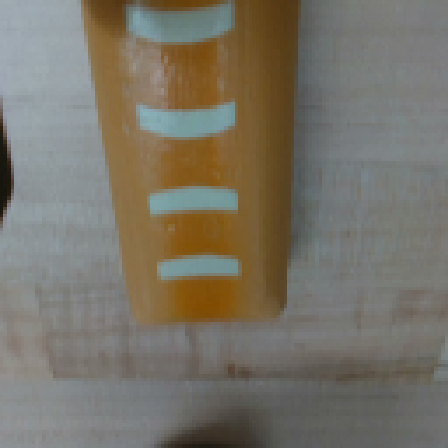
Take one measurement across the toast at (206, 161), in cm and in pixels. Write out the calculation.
Physical size ≈ 4.1 cm
Edge pixels: (110, 161), (292, 161)
Apparent size = 292 - 110 = 182 px
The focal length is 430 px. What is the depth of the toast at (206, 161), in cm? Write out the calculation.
Depth = focal length × physical size / apparent size = 430 × 4.1 / 182 = 9.7 cm
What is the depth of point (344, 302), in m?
0.139
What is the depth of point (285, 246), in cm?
11.1
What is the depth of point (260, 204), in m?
0.099
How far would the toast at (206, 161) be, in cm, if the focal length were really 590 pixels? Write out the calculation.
Depth = focal length × physical size / apparent size = 590 × 4.1 / 182 = 13.3 cm
